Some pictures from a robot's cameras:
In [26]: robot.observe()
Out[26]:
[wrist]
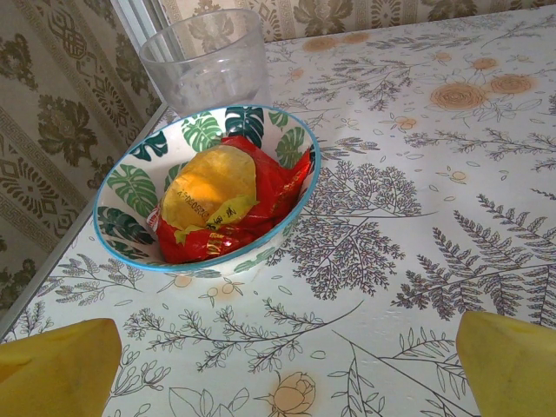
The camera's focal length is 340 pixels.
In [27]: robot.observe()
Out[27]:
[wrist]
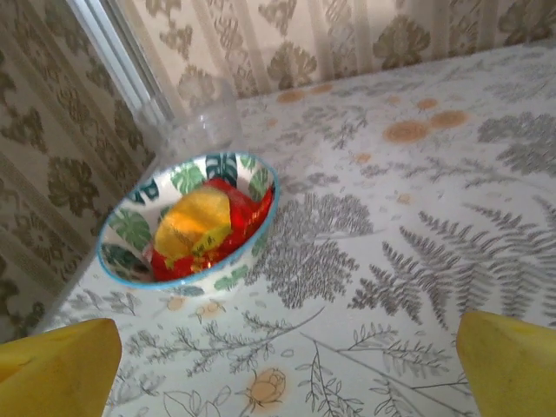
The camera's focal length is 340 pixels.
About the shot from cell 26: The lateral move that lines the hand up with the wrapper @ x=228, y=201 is 3.0 cm left.
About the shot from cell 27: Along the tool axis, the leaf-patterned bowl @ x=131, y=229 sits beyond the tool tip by 14.0 cm.
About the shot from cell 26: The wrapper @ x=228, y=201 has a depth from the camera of 17.9 cm.
